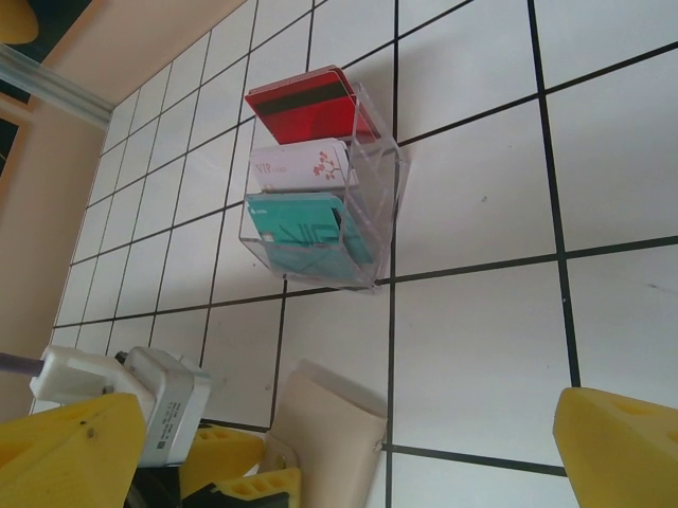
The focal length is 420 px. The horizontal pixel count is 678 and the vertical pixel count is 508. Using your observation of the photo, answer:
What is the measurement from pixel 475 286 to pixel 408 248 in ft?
0.172

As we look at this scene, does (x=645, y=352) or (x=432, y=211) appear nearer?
(x=645, y=352)

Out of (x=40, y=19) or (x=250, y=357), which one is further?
(x=40, y=19)

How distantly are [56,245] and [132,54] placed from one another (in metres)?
0.345

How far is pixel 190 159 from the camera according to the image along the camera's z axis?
501 millimetres

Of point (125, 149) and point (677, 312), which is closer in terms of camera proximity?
point (677, 312)

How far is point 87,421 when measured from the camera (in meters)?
0.076

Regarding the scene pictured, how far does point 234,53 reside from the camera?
0.507 metres

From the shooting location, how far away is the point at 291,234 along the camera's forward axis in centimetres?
29.3

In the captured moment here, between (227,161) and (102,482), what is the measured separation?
0.400 metres

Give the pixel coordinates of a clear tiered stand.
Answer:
[384, 180]

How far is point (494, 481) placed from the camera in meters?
0.200

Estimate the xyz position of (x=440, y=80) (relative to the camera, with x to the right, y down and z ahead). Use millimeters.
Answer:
(71, -124, 291)

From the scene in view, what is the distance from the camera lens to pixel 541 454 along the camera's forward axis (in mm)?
191

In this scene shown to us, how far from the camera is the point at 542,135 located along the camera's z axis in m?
0.233

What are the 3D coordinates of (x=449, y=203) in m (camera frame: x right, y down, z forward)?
(0.069, -0.034, 0.259)

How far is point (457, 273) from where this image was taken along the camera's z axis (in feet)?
0.796

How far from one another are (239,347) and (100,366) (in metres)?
0.165
